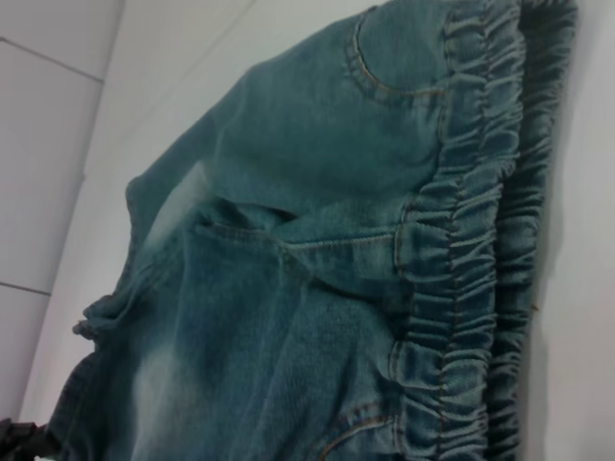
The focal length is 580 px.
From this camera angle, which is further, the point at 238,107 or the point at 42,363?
the point at 42,363

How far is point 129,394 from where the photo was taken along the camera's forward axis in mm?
496

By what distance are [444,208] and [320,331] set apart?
0.087m

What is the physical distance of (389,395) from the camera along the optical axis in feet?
0.824

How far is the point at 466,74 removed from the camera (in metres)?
0.262

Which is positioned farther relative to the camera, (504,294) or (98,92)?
(98,92)

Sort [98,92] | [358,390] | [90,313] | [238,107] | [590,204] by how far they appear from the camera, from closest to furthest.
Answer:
[590,204] < [358,390] < [238,107] < [90,313] < [98,92]

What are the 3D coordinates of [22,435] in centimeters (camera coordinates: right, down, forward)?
(-26.1, 18.3, 52.6)

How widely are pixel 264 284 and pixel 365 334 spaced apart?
11.1cm

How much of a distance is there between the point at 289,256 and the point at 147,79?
54.4 cm

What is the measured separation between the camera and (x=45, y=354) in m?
0.817

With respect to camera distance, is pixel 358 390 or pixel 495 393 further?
pixel 358 390

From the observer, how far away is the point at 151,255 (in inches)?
19.34

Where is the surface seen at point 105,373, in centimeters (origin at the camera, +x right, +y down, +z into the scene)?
(-19.1, 13.0, 53.8)

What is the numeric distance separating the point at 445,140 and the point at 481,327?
0.087m

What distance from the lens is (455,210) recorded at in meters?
0.244

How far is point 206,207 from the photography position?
1.337 ft

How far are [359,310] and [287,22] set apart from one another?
0.951 ft

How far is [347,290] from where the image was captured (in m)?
0.281

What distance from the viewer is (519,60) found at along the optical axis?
246 millimetres

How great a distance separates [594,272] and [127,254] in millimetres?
533

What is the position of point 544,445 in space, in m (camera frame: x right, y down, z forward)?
(0.080, 0.074, 0.204)

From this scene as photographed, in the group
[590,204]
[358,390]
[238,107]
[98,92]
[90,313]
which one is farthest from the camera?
[98,92]
